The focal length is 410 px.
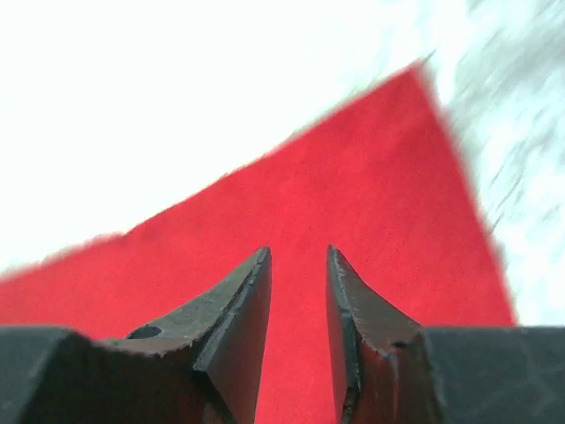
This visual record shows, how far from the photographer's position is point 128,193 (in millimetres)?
278

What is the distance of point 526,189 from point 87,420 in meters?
0.245

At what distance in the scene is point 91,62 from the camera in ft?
0.850

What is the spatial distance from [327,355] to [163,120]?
0.187 meters

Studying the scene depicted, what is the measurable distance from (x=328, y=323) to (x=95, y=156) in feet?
0.688

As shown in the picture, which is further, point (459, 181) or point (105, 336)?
point (105, 336)

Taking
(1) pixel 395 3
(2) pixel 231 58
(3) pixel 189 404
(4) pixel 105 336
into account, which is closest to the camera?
(3) pixel 189 404

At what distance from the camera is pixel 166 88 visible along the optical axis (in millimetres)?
254

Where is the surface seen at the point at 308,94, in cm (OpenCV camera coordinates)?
(1.5, -6.7, 23.7)

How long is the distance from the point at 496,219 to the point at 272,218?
134mm

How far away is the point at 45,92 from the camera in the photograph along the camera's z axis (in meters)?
0.271

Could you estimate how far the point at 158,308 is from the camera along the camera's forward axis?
296 millimetres

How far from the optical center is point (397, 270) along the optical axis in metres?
0.250

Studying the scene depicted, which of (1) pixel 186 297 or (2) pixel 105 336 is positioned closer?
(1) pixel 186 297

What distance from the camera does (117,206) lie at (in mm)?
283

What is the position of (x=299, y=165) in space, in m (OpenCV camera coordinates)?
(0.011, -0.028, 0.248)

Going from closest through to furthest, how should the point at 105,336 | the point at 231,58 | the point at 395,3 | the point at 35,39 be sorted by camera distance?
1. the point at 395,3
2. the point at 231,58
3. the point at 35,39
4. the point at 105,336

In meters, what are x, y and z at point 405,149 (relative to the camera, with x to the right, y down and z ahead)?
(0.071, -0.036, 0.233)

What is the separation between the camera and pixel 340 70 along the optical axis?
0.229 meters

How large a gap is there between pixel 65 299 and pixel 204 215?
0.430 ft

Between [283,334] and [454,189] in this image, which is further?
[283,334]

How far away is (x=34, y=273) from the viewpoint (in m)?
0.312

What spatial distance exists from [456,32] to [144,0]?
177 millimetres
